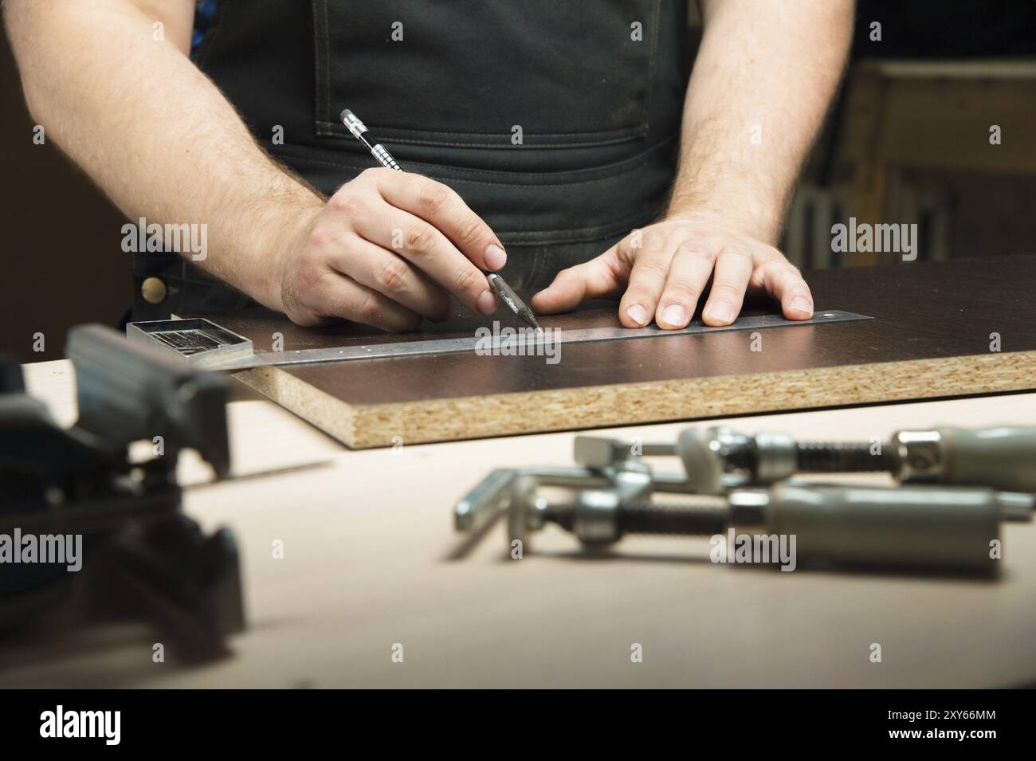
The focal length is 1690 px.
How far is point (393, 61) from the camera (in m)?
0.886
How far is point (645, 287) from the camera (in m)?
0.729
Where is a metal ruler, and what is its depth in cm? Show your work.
Pixel: (510, 341)
Endpoints: (131, 341), (862, 315)
Apparent size = sqrt((862 - 131)^2 + (341 - 315)^2) = 731 px
True size: about 29.0 cm
Depth = focal length * true size / apparent size = 1690 * 29.0 / 731 = 67.0 cm
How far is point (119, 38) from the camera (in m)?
0.827
